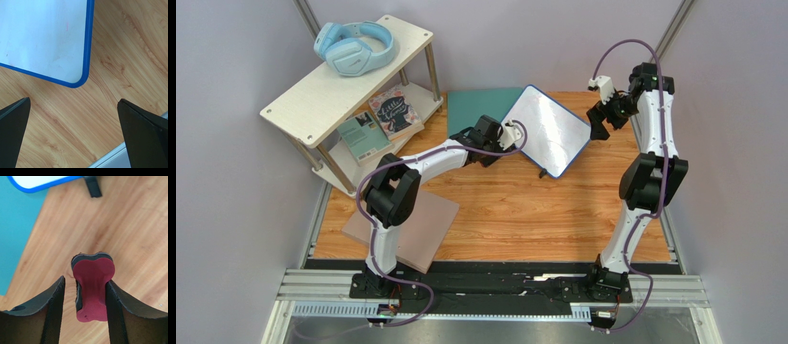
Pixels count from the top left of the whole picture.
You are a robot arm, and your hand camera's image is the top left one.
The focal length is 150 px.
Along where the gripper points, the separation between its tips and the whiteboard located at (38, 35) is 88 mm.
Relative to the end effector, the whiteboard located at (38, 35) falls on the left.
